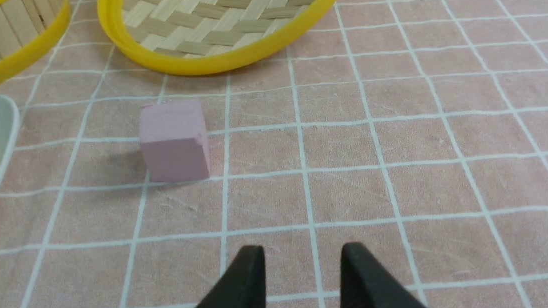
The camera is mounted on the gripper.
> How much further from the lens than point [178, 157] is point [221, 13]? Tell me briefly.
Something like 129 mm.
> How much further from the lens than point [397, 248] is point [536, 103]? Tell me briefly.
Something like 69 mm.
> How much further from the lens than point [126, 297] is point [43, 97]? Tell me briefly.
Something like 117 mm.
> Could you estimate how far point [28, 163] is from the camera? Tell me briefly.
It's about 295 mm away.
